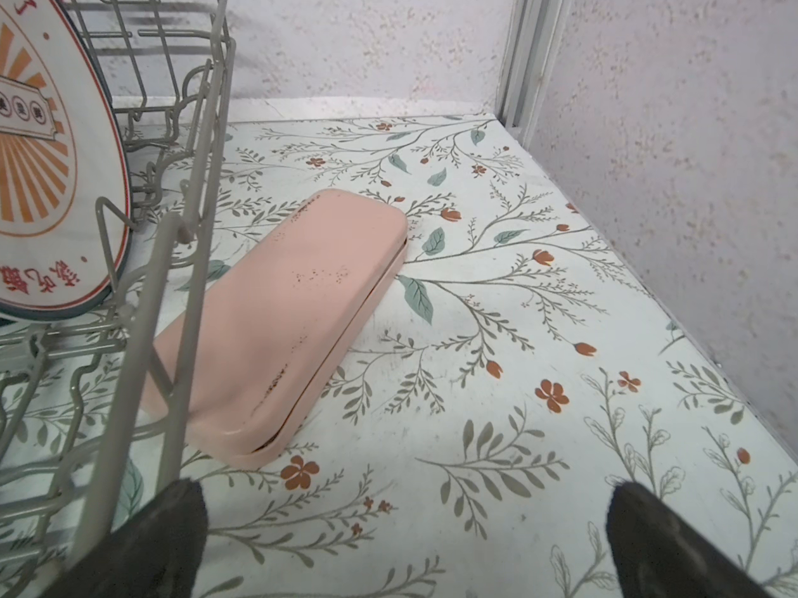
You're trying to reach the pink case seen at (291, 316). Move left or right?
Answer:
Left.
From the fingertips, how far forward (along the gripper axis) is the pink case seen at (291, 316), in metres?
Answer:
0.106 m.
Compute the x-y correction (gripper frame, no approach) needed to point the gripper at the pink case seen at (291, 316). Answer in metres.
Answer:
0.052 m to the left; 0.023 m down.
